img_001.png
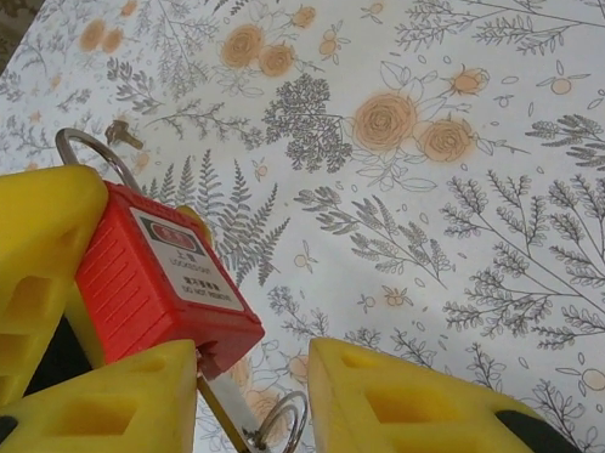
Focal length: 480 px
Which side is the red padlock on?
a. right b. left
b
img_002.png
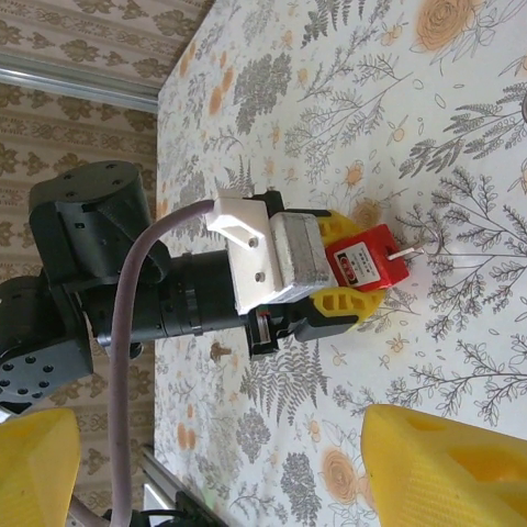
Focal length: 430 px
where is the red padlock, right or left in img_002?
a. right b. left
a
